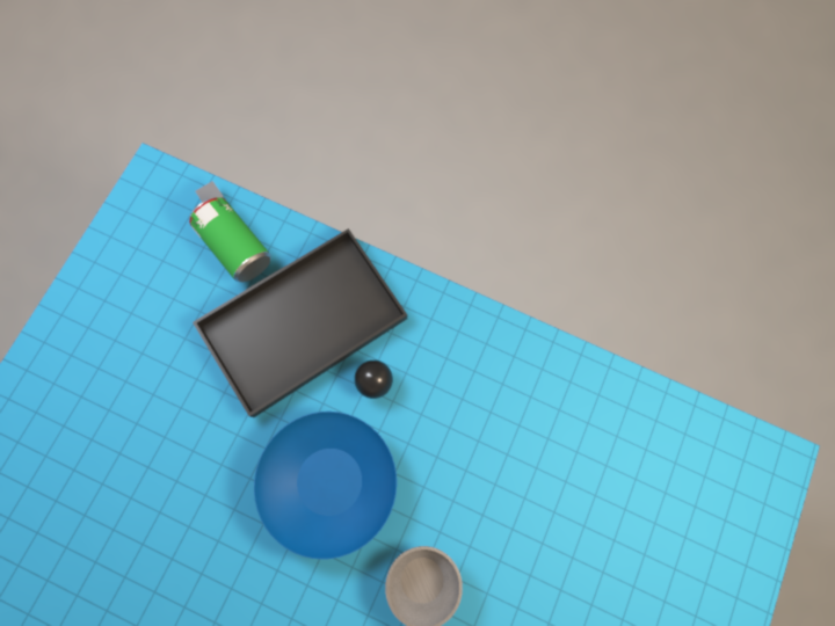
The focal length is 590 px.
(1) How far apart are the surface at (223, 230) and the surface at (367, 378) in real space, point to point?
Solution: roughly 30 centimeters
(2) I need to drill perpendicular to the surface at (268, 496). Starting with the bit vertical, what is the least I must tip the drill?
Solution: roughly 44 degrees
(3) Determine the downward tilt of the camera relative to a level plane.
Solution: roughly 76 degrees
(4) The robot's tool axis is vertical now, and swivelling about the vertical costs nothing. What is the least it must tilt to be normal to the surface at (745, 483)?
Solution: roughly 0 degrees
